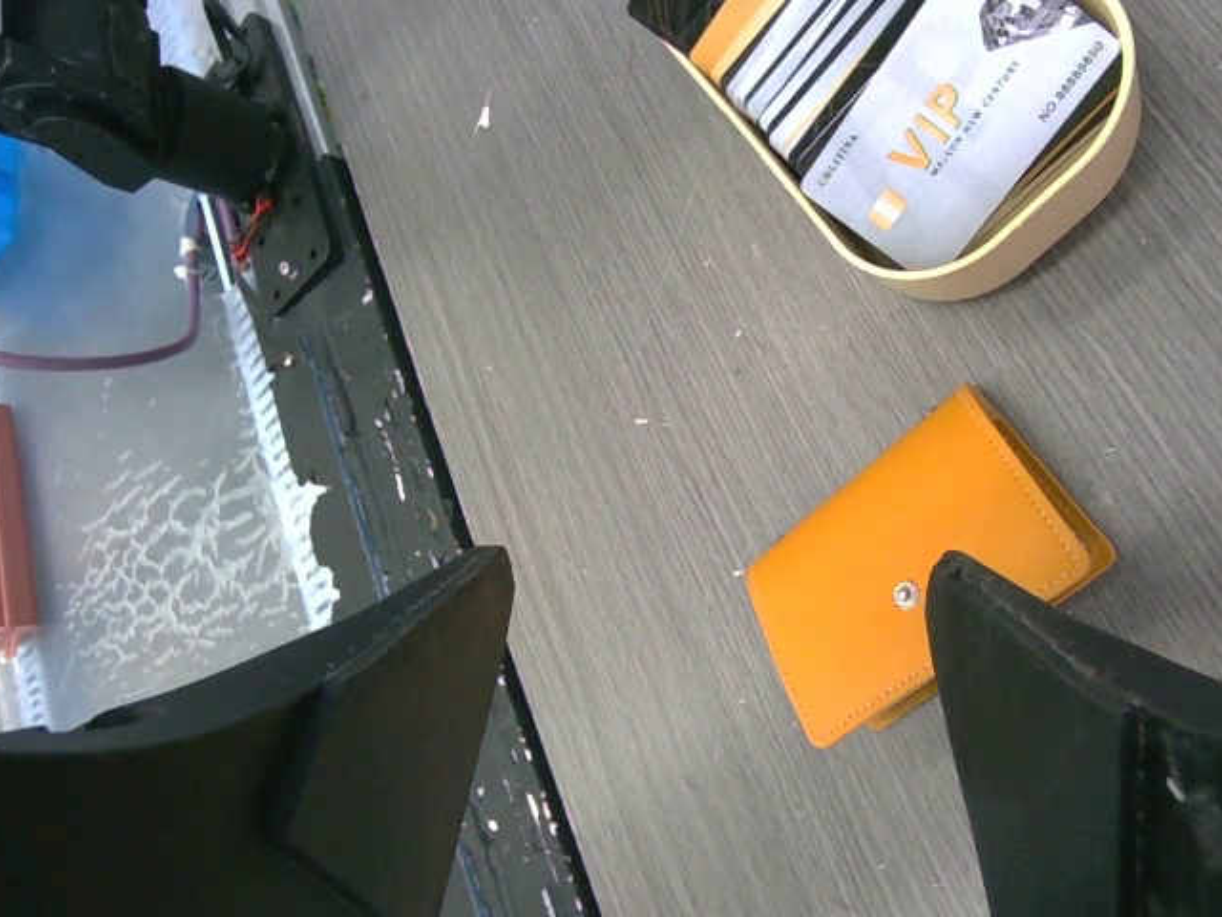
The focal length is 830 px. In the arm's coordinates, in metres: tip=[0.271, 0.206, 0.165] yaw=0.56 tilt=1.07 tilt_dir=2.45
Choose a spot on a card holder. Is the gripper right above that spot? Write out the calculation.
Card holder: pixel (955, 491)
Where the gripper would land: (941, 566)
Gap right in the image: about 0.013 m
Gap up in the image: about 0.023 m
Image right, in the arm's axes = (cos(yaw), sin(yaw)) = (cos(0.56), sin(0.56)) = (0.847, 0.531)
Image up, in the arm's axes = (-sin(yaw), cos(yaw)) = (-0.531, 0.847)
Move = gap right * image right + gap up * image up = 0.013 * (0.847, 0.531) + 0.023 * (-0.531, 0.847) = (-0.001, 0.026) m
New position = tip + move = (0.271, 0.206) + (-0.001, 0.026) = (0.270, 0.232) m
Distance to move = sqrt((-0.001)^2 + 0.026^2) = 0.026 m
Lined up (within 0.02 m)? 0.026 >= 0.02, so no
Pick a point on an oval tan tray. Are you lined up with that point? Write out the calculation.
Oval tan tray: pixel (1074, 186)
Where the gripper would land: (941, 566)
Gap right in the image: about 0.053 m
Gap up in the image: about 0.107 m
Image right, in the arm's axes = (cos(yaw), sin(yaw)) = (cos(0.56), sin(0.56)) = (0.847, 0.531)
Image up, in the arm's axes = (-sin(yaw), cos(yaw)) = (-0.531, 0.847)
Move = gap right * image right + gap up * image up = 0.053 * (0.847, 0.531) + 0.107 * (-0.531, 0.847) = (-0.012, 0.119) m
New position = tip + move = (0.271, 0.206) + (-0.012, 0.119) = (0.259, 0.325) m
Distance to move = sqrt((-0.012)^2 + 0.119^2) = 0.120 m
Lined up (within 0.02 m)? 0.120 >= 0.02, so no
